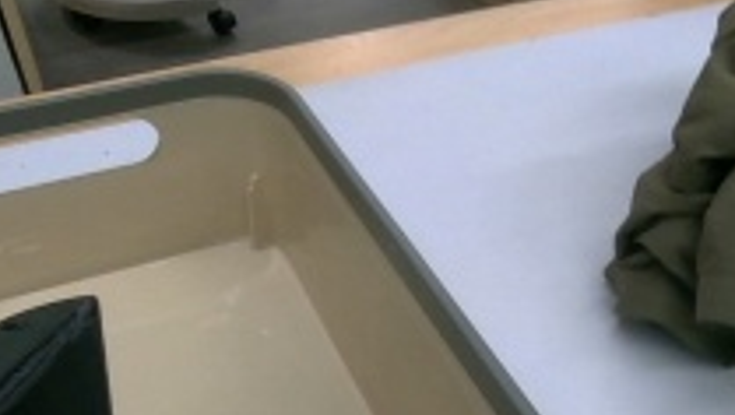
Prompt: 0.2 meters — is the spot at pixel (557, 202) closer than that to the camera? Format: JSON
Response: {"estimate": false}

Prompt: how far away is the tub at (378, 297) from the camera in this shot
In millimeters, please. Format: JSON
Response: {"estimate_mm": 264}

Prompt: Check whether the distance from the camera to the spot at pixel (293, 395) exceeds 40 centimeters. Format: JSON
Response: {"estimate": false}

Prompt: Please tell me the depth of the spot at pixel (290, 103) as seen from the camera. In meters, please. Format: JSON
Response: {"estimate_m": 0.313}

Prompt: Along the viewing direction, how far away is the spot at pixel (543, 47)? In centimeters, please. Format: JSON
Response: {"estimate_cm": 54.6}

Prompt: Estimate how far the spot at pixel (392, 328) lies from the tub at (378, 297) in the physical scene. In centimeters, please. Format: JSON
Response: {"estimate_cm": 1.3}

